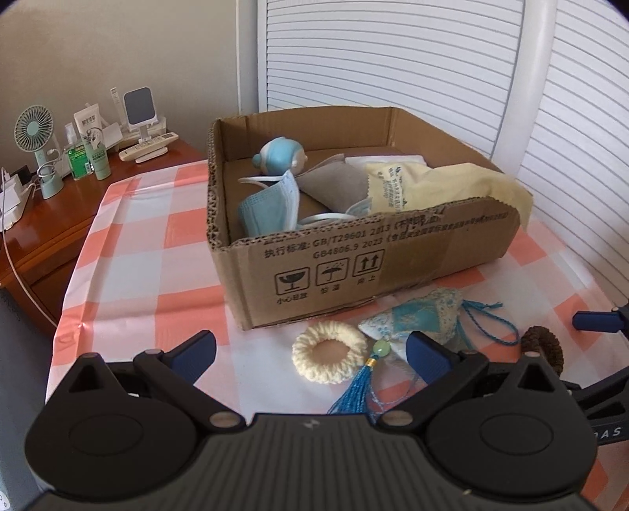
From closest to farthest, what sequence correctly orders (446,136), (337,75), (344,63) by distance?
(446,136) < (344,63) < (337,75)

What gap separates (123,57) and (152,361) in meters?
0.843

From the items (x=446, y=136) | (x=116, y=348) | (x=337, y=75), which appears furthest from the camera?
(x=337, y=75)

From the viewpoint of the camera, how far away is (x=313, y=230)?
146 millimetres

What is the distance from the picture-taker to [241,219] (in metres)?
0.226

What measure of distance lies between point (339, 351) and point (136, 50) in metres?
0.858

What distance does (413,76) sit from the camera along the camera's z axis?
452mm

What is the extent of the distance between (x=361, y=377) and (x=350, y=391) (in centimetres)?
1.0

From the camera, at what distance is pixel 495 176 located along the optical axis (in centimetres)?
17.6

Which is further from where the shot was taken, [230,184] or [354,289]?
[230,184]

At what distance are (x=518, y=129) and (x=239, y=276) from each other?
0.440 metres

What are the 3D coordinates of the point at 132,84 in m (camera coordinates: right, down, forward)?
(-0.488, -0.484, 0.578)

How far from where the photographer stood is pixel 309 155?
0.358 meters

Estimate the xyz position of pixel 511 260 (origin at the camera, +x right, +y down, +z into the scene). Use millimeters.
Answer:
(200, -2, 246)

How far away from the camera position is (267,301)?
0.565ft

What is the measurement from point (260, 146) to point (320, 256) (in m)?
0.242

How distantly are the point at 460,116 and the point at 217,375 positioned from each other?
1.732 ft

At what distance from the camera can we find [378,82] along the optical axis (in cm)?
51.8

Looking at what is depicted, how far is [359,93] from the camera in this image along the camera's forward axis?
57.1 cm

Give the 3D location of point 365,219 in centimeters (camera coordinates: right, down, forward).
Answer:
(2.8, -2.3, 15.3)

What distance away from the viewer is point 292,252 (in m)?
0.150

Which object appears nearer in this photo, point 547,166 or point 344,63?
point 547,166

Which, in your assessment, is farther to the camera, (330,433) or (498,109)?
(498,109)
